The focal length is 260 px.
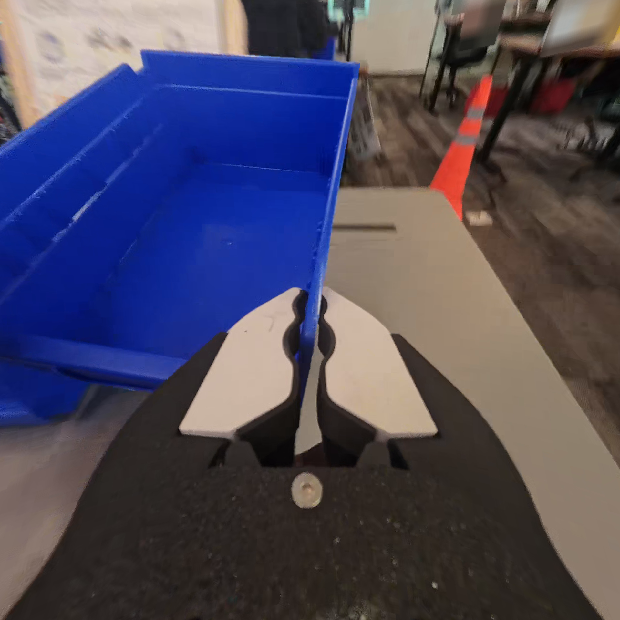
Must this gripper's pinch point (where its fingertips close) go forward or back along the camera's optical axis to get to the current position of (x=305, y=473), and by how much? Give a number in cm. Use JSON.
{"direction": "back", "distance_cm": 9.2}

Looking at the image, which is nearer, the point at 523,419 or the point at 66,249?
the point at 66,249

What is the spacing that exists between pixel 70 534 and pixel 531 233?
7.213 feet

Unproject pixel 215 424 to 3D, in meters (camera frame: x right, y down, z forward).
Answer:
(-0.023, 0.028, 0.064)

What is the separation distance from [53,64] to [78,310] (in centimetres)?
41.8

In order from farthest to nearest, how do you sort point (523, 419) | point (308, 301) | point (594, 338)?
point (594, 338)
point (523, 419)
point (308, 301)

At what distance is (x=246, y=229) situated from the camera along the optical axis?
0.869ft

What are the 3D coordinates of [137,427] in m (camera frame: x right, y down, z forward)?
(-0.042, 0.029, 0.064)

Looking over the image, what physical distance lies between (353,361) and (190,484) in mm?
52

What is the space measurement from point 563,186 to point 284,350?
294.2 cm

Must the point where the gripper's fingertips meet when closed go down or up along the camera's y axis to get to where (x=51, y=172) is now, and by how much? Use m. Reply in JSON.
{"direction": "up", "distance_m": 0.087}

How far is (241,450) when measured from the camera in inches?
2.32

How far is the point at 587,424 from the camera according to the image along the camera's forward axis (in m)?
0.261

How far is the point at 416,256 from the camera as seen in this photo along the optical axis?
0.444m

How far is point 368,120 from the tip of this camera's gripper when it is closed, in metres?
2.308

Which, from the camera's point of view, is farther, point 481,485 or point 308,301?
point 308,301

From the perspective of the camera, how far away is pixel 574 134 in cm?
277.9

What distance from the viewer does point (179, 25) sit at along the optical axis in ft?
1.135

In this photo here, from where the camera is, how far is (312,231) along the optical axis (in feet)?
0.863

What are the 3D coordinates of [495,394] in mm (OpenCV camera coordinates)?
(201, 92, 283)

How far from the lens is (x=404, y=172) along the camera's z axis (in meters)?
2.234

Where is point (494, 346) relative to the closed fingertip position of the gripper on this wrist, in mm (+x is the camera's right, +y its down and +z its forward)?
(230, 55, 180)

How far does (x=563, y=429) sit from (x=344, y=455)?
0.222 metres

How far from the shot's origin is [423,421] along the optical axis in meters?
0.065

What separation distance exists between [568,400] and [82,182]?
49.9 cm

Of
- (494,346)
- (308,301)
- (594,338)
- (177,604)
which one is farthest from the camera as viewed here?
(594,338)

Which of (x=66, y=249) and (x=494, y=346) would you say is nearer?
(x=66, y=249)
